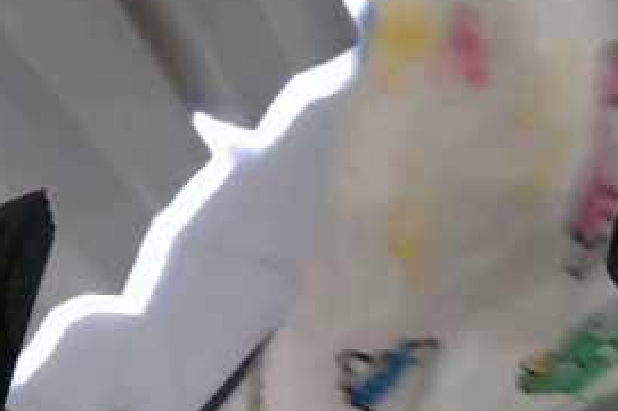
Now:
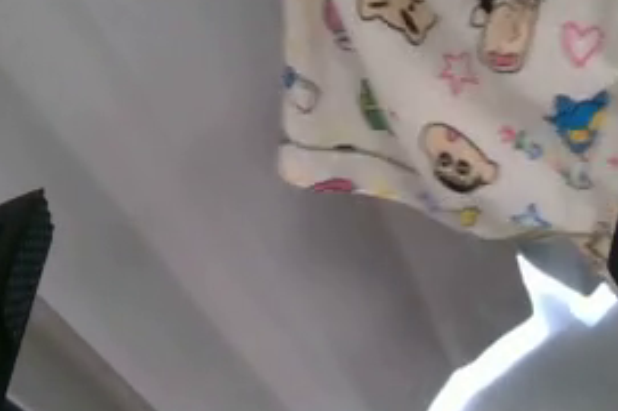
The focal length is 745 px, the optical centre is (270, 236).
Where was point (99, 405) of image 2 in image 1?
out of view
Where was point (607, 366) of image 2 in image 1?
[280, 182]
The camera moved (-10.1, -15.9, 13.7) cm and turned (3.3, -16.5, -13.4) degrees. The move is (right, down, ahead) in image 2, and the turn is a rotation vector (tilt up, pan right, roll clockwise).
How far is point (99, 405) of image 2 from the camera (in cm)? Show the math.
Match in image 1: out of view, so can't triangulate
Depth ≈ 95.3 cm
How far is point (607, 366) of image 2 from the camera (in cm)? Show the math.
Match in image 1: (280, 182)
Lens distortion: small
Corrected for the turn = (280, 182) rotated by (-3.3, 16.5, 13.4) degrees = (507, 253)
Shift in y = 253 - 366 = -113 px
Pixels from centre = 253 - 236 = 17 px
Depth = (focal length · move down - pixels from centre · move ahead) / shift = (745 · (-15.9) - 17 · 13.7) / (-113) = (-11845.5 - 232.9) / (-113) = -12078.4 / (-113) = 106.9 cm
